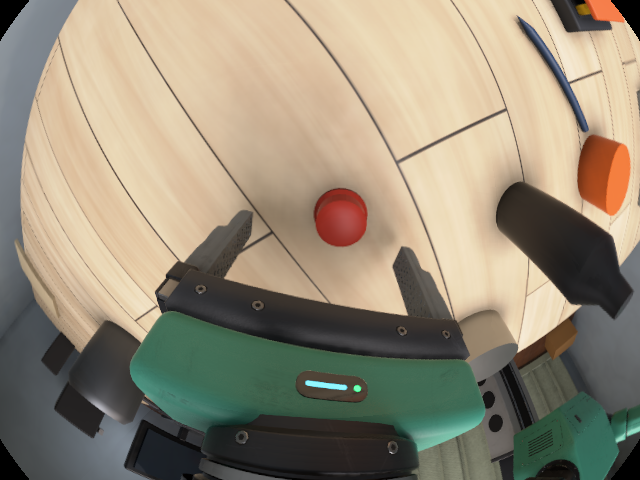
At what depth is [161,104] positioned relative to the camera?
141 millimetres

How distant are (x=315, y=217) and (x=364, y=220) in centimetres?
4.1

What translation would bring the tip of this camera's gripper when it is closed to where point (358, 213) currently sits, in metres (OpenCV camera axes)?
(0.023, -0.019, -0.006)

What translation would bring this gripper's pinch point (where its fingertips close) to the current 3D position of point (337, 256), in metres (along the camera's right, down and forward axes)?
(0.011, 0.015, 0.042)

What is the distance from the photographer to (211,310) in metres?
0.063

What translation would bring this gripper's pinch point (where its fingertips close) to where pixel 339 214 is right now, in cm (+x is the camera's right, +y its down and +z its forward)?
(0.9, -1.8, -0.7)

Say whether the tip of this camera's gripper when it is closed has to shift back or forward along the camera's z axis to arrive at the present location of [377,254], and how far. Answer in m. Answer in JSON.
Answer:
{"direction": "forward", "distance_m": 0.038}

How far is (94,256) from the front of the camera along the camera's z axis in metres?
0.239

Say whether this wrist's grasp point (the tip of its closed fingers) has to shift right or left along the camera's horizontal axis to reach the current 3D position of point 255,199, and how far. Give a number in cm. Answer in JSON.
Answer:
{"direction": "left", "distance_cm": 5.9}

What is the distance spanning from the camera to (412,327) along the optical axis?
0.246ft

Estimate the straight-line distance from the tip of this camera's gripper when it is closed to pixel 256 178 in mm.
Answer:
76

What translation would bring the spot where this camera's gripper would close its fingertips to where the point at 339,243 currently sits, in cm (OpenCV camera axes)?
(1.0, 0.2, 0.5)

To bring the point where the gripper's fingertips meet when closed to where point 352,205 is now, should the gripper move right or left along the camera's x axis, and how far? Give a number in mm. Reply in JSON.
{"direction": "right", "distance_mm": 18}

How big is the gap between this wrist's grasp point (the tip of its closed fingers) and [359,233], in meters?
0.025

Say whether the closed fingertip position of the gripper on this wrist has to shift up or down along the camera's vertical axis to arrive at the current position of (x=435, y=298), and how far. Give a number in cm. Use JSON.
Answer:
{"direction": "down", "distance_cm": 3.3}

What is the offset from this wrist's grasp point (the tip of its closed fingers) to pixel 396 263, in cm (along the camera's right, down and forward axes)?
(5.3, 1.7, -0.1)

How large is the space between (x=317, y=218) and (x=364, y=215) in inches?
1.35

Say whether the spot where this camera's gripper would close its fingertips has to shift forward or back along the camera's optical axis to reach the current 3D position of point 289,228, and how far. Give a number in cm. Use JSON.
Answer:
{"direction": "forward", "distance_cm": 3.0}

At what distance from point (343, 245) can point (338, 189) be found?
0.043 metres

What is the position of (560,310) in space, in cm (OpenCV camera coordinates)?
(46.5, 13.6, 24.5)
